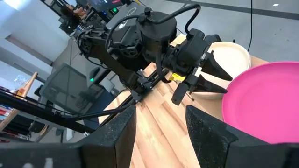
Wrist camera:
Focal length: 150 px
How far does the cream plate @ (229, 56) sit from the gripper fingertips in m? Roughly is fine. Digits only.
0.43
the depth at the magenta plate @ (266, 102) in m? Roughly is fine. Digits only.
0.31
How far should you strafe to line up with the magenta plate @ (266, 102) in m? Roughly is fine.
right: 0.24
